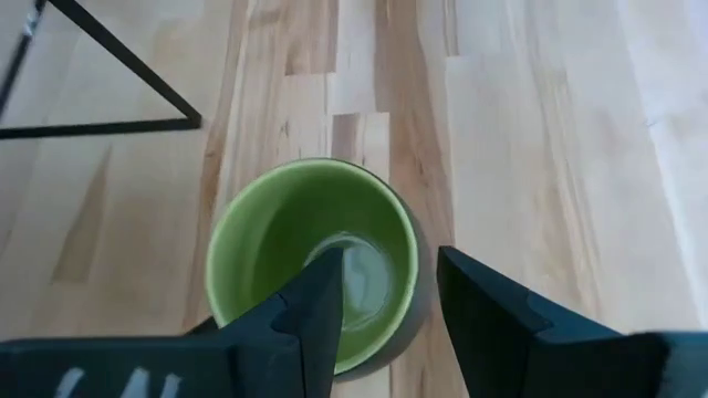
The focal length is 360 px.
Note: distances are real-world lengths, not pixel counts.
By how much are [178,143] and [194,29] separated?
120 millimetres

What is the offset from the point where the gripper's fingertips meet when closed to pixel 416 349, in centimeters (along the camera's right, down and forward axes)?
(2.4, 7.5, 11.5)

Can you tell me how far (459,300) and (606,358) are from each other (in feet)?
0.146

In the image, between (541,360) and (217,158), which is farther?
(217,158)

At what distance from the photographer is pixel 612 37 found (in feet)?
0.921

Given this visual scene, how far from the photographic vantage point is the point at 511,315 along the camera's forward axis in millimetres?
65

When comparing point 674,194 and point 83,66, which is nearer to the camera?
point 674,194

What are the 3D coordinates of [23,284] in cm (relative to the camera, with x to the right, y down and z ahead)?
(-26.7, 6.7, 28.1)

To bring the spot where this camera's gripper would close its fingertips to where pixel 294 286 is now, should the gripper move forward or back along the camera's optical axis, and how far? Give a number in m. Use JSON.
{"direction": "back", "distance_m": 0.033}

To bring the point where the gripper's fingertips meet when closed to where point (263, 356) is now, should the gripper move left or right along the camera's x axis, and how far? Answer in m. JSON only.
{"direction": "left", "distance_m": 0.021}

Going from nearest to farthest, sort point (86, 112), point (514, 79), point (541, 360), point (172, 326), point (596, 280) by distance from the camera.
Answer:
point (541, 360), point (596, 280), point (172, 326), point (514, 79), point (86, 112)

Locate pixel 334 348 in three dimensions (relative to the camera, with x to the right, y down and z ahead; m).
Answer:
(-0.006, 0.036, 0.086)

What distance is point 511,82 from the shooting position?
0.277 m

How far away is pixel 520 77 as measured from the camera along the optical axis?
278mm

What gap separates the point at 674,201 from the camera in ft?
0.763

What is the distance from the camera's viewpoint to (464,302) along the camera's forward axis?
0.278 feet

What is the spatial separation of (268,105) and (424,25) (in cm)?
14.8

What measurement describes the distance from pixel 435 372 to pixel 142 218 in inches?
9.72

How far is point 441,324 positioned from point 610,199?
0.140 m

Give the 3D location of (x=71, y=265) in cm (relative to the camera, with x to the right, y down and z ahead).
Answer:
(-22.9, 5.2, 28.0)

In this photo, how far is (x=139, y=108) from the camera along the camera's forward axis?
1.052 feet

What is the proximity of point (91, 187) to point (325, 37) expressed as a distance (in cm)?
23.8

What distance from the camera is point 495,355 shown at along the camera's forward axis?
0.071 meters

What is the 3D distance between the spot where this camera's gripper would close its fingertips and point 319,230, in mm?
80

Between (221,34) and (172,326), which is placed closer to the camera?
(172,326)

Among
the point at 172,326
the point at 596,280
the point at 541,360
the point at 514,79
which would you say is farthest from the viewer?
the point at 514,79

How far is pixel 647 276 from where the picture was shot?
22.0cm
